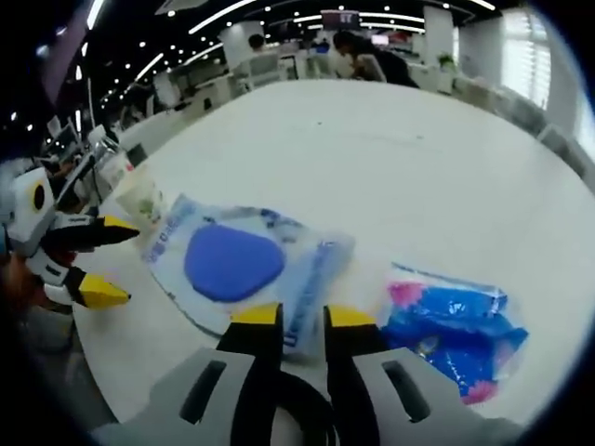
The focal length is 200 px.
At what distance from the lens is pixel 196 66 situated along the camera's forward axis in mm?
3330

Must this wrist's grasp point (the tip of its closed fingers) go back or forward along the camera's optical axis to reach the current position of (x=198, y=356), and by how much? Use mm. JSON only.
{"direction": "back", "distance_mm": 79}

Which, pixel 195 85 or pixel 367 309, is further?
pixel 195 85

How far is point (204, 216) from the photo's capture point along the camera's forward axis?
212 mm

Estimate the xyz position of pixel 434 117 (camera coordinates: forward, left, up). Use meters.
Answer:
(0.364, -0.334, 0.256)

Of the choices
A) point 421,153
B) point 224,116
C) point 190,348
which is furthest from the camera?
point 224,116

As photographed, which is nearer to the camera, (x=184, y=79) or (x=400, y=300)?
(x=400, y=300)

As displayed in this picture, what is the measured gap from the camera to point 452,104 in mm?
471

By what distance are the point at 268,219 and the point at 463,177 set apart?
0.895 ft

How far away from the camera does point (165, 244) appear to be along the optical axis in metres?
0.187

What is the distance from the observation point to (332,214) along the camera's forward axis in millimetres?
200

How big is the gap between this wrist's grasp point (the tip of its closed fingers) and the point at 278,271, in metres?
0.042

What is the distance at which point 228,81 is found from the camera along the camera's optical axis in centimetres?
305.7

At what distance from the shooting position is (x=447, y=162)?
23.6cm

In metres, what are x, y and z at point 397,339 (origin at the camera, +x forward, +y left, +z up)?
(0.088, -0.055, -0.069)

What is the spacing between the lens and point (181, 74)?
129.46 inches

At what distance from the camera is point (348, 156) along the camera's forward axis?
267mm

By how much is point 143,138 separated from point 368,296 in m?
2.079

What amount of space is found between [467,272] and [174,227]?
312 mm

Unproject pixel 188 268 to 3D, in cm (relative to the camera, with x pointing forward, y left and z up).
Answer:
(16.7, 11.1, -4.8)

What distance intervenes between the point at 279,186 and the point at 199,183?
14.3 cm

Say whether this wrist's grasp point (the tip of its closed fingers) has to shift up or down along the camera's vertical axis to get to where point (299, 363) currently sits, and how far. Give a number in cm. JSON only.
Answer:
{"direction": "down", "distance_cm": 4.6}

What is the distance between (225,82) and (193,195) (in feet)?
13.712

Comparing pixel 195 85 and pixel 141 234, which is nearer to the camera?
pixel 141 234

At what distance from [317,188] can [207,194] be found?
15.4cm

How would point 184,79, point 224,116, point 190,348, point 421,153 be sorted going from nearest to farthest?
point 190,348
point 421,153
point 224,116
point 184,79

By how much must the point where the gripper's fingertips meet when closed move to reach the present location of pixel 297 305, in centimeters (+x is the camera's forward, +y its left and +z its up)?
(0.2, 1.4, -0.5)
